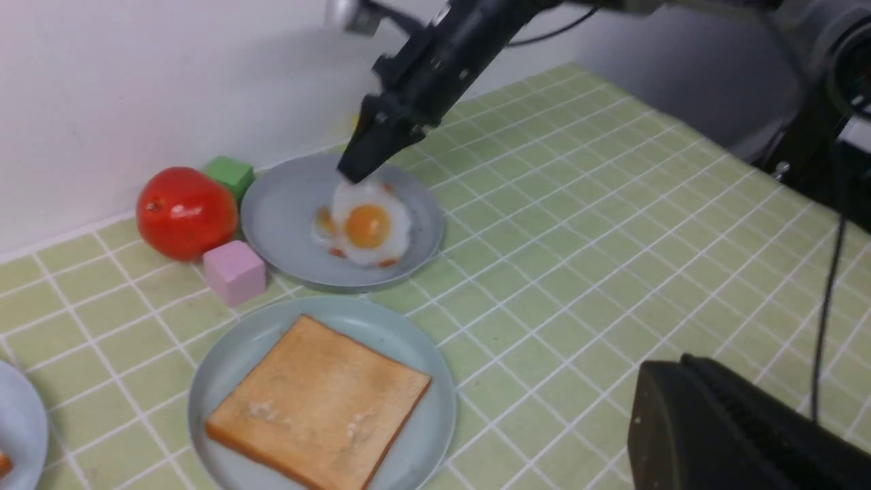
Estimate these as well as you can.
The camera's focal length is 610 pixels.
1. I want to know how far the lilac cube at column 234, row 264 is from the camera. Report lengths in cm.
49.8 centimeters
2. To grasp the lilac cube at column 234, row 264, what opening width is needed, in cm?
5.1 centimeters
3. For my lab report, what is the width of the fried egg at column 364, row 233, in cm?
8.1 centimeters
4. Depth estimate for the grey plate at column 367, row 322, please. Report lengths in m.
0.511 meters
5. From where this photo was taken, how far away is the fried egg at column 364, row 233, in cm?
54.5 centimeters
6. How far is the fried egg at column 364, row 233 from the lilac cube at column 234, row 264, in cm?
11.3 centimeters
